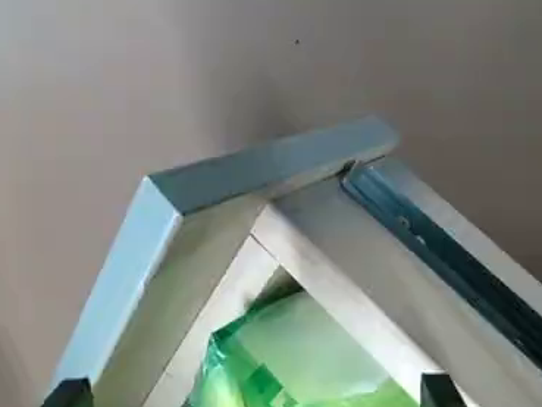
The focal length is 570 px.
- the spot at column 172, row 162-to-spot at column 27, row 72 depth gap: 8.9 centimetres
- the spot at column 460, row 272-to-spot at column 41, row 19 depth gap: 40.2 centimetres
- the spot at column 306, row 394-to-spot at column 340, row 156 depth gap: 2.8 centimetres
